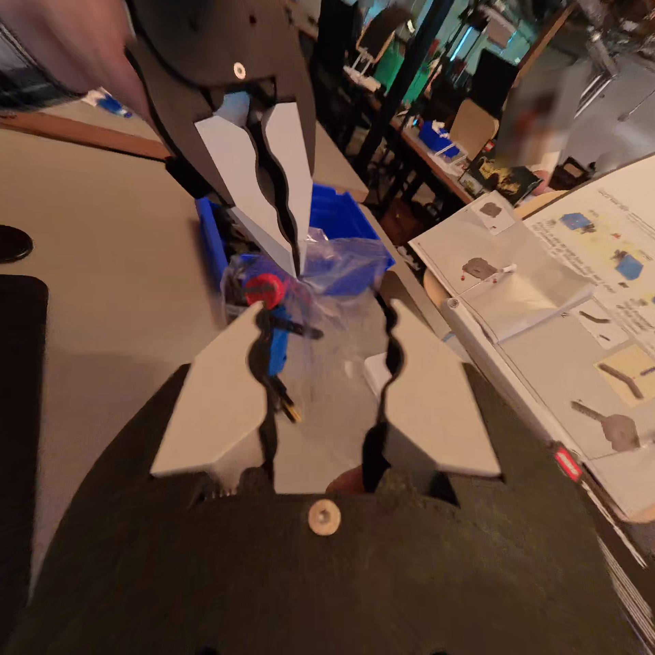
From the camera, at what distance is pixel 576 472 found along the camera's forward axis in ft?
0.761

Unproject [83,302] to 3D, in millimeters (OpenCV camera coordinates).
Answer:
(-290, -30, 326)

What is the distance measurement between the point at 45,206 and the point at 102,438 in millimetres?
339

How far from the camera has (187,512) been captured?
0.050 metres

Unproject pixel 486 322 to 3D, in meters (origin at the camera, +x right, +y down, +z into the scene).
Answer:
(0.190, -0.006, 0.328)

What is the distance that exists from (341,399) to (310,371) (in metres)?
0.061

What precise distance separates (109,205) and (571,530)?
1.891ft

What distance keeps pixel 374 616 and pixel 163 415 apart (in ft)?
0.205

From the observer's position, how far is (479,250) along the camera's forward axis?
1.200ft

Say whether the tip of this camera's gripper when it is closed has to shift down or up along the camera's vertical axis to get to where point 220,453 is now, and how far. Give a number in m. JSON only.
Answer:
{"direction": "down", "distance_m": 0.044}

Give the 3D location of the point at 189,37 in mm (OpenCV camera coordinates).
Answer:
(-62, -130, 123)

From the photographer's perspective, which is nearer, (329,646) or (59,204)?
(329,646)

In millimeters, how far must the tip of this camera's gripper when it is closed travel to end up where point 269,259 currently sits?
81

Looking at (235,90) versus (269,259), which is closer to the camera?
(235,90)

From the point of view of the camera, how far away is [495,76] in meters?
1.477

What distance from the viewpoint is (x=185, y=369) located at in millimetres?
86

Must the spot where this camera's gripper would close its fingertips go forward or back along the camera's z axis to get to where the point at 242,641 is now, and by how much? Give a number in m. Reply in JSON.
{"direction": "back", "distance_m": 0.115}

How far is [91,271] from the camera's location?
0.352 meters

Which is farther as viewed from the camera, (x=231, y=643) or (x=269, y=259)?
(x=269, y=259)

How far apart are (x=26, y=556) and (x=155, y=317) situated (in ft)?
0.776

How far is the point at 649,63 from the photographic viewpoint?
171.37 inches

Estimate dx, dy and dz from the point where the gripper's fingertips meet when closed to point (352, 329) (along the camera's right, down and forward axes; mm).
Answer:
(45, 18, 345)

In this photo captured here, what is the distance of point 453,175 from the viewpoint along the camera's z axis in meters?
1.819

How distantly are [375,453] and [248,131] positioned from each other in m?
0.364

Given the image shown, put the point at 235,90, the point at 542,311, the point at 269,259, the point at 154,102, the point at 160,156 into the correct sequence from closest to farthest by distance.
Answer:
the point at 154,102 → the point at 235,90 → the point at 269,259 → the point at 542,311 → the point at 160,156

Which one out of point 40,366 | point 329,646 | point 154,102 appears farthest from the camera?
point 40,366

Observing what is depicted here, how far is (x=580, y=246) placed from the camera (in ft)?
1.102
